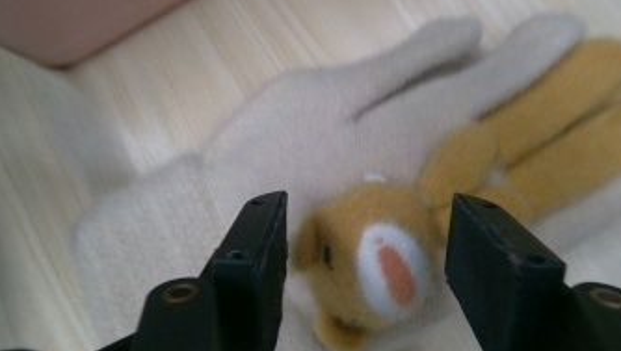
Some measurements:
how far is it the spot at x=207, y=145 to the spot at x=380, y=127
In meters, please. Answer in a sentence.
I'd say 0.070 m.
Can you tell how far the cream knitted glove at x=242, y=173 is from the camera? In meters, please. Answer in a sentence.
The depth is 0.155 m.
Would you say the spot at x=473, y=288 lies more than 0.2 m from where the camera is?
No
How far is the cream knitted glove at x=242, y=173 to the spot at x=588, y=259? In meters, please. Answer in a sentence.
They're about 0.134 m apart.
